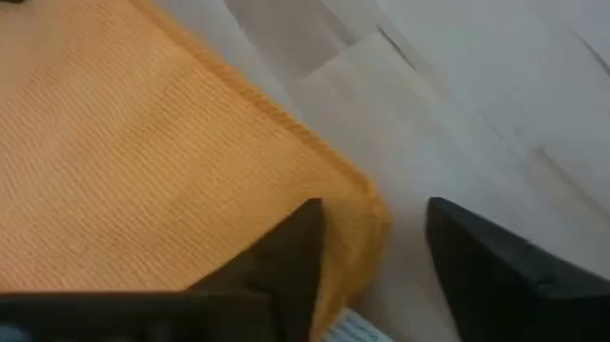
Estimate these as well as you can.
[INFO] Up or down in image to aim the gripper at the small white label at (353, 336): down
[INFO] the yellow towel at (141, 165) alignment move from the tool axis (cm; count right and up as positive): -7.3, 0.8
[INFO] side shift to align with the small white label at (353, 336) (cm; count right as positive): -0.7
